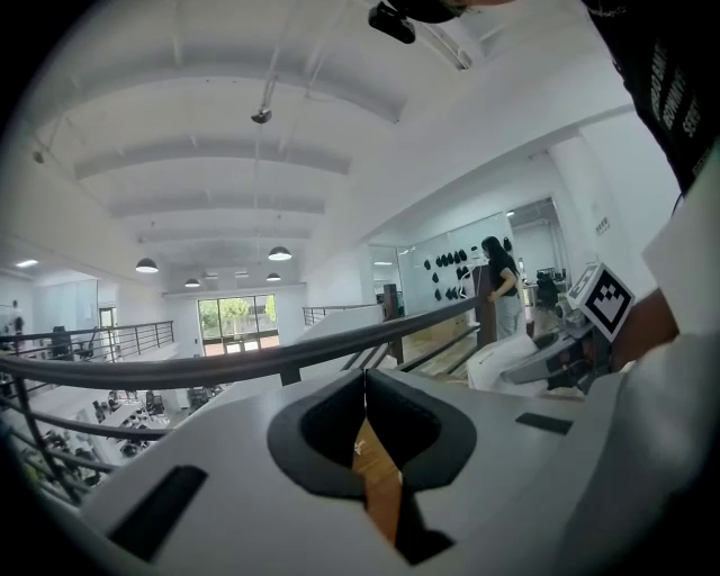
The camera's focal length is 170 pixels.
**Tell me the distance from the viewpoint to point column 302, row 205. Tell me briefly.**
About 3.92m.

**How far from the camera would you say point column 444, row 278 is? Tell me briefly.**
The camera is 3.53m from point column 444, row 278.

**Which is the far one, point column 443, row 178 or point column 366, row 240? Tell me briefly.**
Point column 366, row 240 is deeper.

